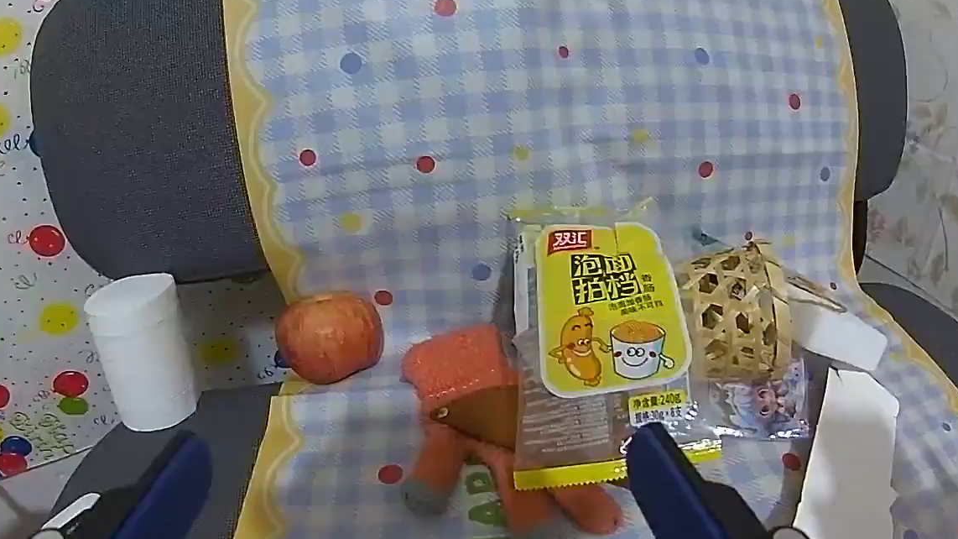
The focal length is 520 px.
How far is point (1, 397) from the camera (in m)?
0.481
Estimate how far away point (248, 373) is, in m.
0.618
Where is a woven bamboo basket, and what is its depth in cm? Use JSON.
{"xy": [743, 319], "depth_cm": 25.5}
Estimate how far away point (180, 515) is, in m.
0.087
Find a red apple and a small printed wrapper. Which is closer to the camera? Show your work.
Red apple: pixel (330, 346), depth ≈ 37.1 cm
Small printed wrapper: pixel (768, 407), depth ≈ 28.1 cm
Compare the depths: 28.1 < 37.1
Closer to the camera: small printed wrapper
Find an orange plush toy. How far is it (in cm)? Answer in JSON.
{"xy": [487, 449], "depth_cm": 29.8}
